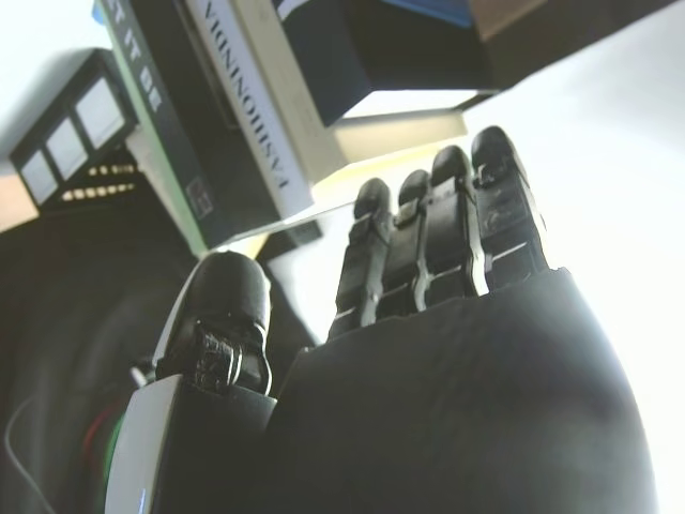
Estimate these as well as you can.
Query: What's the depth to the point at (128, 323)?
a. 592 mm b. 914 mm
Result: b
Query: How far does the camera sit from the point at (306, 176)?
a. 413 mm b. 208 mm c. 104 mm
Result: b
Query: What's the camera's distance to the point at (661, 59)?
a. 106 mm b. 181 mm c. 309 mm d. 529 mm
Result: c
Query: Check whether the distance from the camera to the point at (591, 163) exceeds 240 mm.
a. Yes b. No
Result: a
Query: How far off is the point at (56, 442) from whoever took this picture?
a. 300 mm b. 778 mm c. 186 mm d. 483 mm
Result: b
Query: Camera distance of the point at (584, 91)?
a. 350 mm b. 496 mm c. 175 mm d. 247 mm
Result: a
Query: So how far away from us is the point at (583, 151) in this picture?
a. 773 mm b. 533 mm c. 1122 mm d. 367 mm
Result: d
